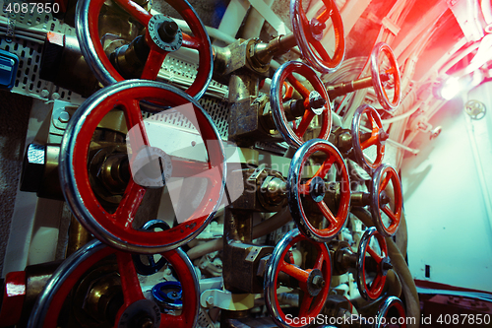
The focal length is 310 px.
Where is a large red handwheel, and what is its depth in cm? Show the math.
Pixel: (140, 149)
Opposite edges: (128, 80), (157, 251)
Size in pixels = sqrt((157 - 128)^2 + (251 - 80)^2) = 173 px
Real size: about 25.0 cm
Depth = focal length * real size / size in pixels = 310 * 25.0 / 173 = 44.8 cm
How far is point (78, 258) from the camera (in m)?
0.449
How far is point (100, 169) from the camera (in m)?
0.517
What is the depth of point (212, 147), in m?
0.523
